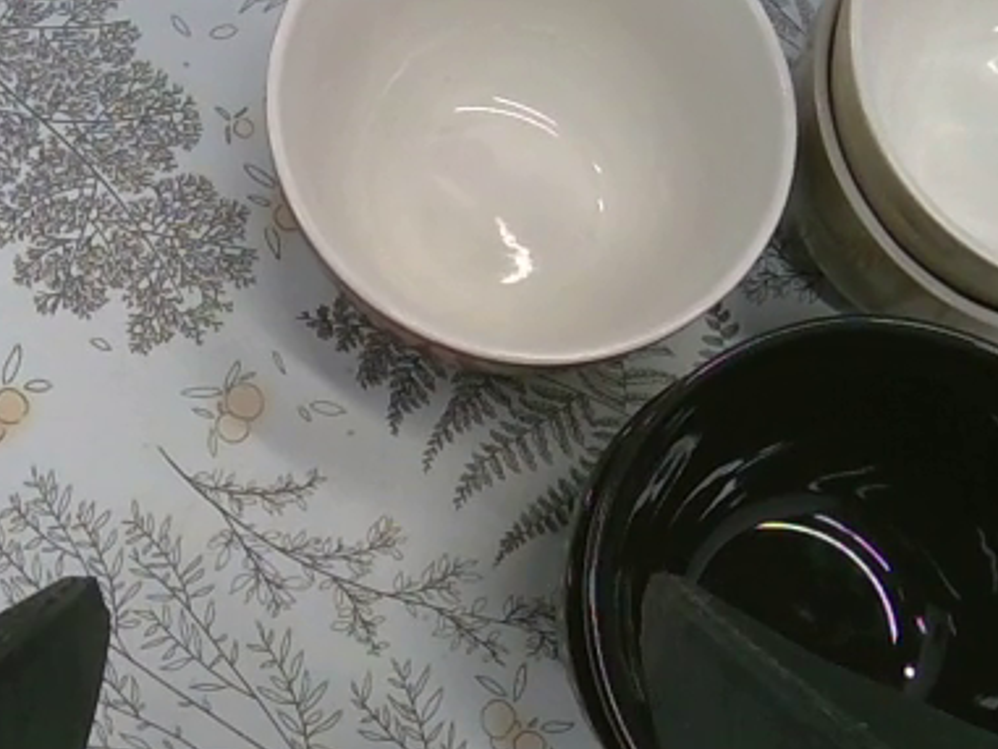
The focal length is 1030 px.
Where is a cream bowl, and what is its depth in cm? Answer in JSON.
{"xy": [533, 92], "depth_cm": 28.4}
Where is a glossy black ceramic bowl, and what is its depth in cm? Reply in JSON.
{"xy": [889, 485], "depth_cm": 22.8}
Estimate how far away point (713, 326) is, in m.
0.281
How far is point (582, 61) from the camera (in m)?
0.273
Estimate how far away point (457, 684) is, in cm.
26.2
